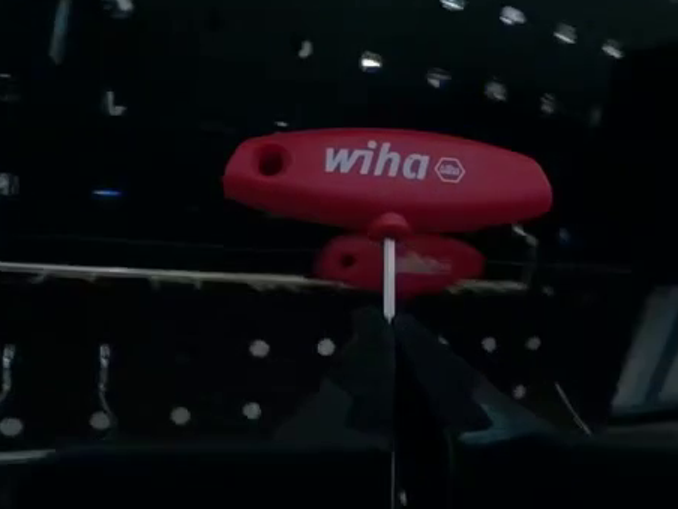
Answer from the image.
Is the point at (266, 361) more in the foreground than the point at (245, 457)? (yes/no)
no
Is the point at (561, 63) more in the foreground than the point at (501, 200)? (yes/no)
no
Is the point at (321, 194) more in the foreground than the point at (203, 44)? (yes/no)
yes
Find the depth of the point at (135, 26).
6.7 inches
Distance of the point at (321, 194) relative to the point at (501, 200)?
1.7 inches
